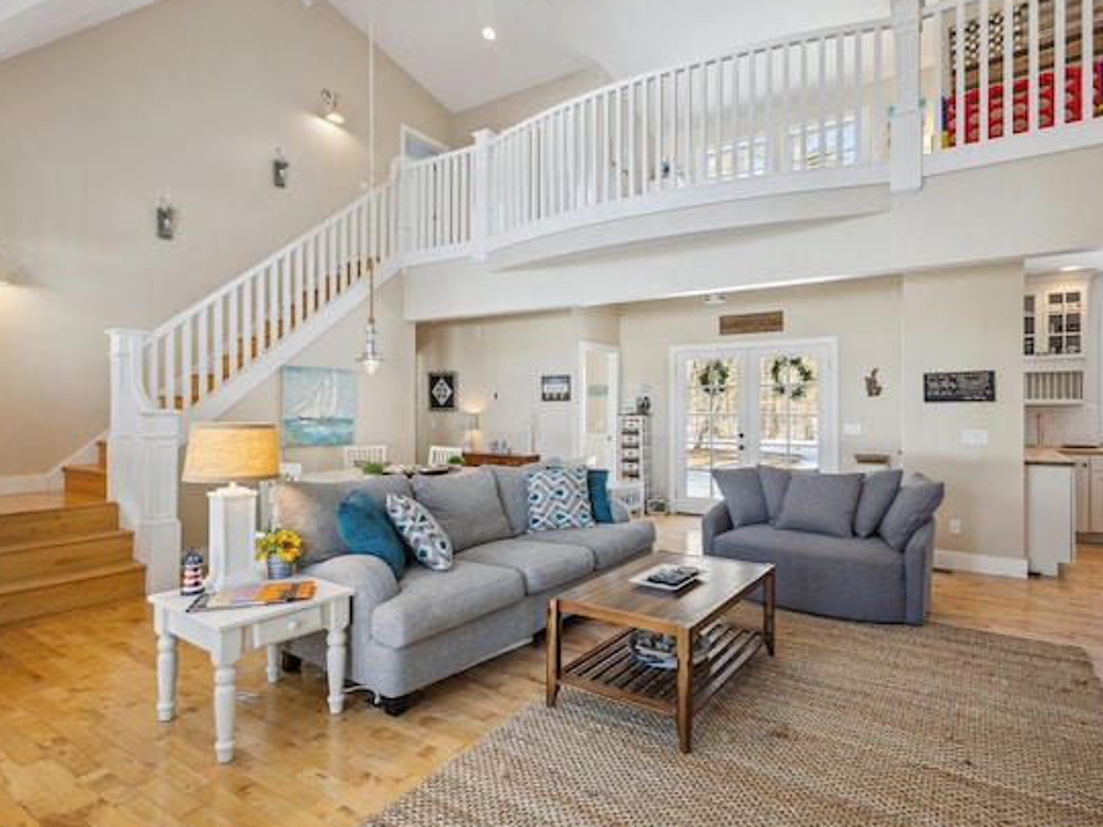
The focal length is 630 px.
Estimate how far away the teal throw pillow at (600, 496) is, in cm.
448.8
